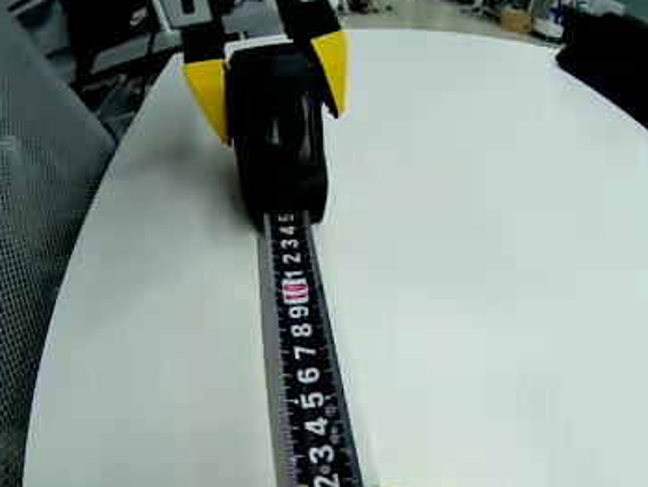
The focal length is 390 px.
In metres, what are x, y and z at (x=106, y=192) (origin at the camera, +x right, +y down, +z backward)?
(-0.152, -0.041, -0.249)

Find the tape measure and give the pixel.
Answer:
[275, 132]

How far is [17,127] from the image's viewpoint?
0.201 metres

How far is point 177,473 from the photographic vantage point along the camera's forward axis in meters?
0.119

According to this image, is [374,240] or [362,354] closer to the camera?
[362,354]

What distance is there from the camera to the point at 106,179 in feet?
0.858

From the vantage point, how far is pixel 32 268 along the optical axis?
0.191 metres

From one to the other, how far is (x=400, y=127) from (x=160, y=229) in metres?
0.188

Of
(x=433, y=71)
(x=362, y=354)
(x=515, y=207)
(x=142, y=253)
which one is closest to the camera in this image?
(x=362, y=354)

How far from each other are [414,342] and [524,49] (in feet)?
1.928

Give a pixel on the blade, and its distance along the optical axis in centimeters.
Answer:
(305, 357), 14.2 centimeters

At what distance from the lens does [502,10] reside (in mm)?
3772

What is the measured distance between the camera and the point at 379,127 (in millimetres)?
291

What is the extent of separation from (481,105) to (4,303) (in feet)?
1.297

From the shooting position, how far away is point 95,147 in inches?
11.06

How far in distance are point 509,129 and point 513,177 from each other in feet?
0.260

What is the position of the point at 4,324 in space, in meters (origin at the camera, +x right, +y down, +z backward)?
(-0.172, 0.035, -0.158)

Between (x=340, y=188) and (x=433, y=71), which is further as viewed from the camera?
(x=433, y=71)

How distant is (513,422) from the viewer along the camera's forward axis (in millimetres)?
130
